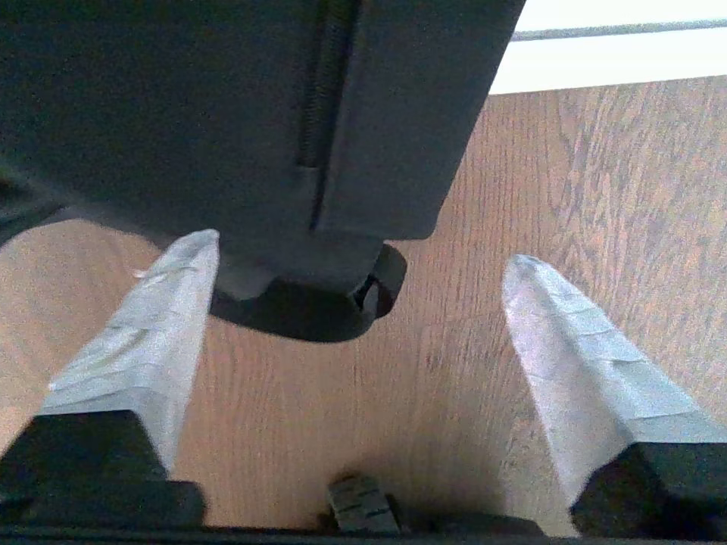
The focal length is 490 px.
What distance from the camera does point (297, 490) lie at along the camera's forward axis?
517mm

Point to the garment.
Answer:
[173,113]

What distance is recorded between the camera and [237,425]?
44.4cm

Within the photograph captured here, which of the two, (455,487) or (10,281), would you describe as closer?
(10,281)

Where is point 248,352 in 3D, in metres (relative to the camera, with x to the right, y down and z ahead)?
(-0.099, 0.068, 0.412)

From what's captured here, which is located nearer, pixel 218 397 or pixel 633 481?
pixel 633 481

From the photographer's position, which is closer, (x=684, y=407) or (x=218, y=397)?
(x=684, y=407)

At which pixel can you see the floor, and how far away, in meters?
(628, 190), 0.477 meters

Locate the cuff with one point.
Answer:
[310,302]

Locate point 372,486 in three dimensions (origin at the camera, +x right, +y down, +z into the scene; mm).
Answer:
(8, 233, 531)

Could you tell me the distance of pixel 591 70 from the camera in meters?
0.337

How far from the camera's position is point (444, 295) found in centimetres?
46.5

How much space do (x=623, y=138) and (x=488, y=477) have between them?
42.8 cm

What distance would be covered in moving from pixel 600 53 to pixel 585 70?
0.041 feet

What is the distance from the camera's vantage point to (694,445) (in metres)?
0.084

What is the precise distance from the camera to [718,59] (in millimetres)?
370

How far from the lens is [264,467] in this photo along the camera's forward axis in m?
0.482

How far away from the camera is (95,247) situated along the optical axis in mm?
323

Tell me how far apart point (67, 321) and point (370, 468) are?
0.354 meters

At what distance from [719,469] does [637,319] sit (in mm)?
528
